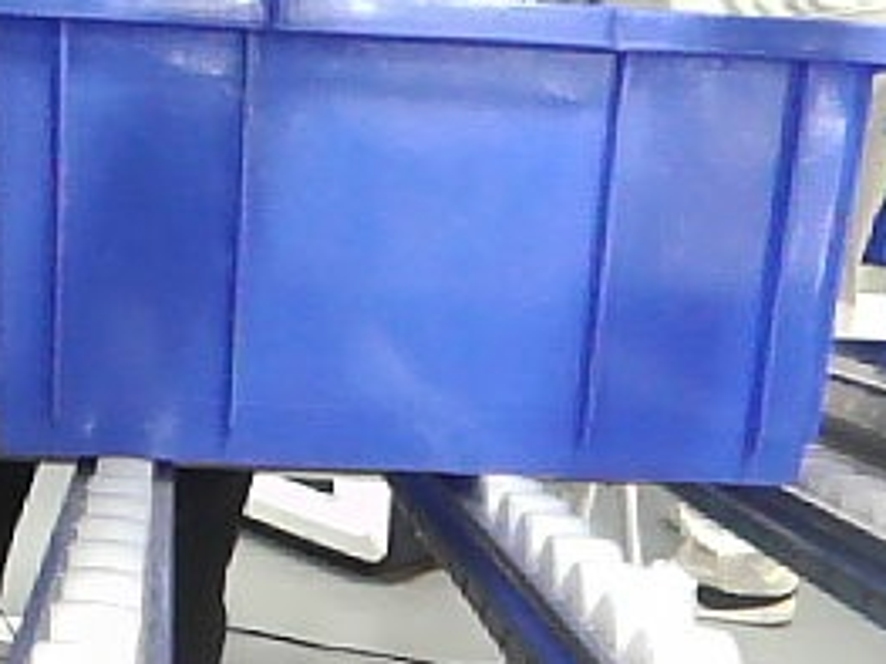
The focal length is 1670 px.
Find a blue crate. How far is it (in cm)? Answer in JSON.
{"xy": [375, 234], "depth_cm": 62.6}
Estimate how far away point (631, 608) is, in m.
0.500
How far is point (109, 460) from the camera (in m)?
0.641
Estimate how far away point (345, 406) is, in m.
0.646
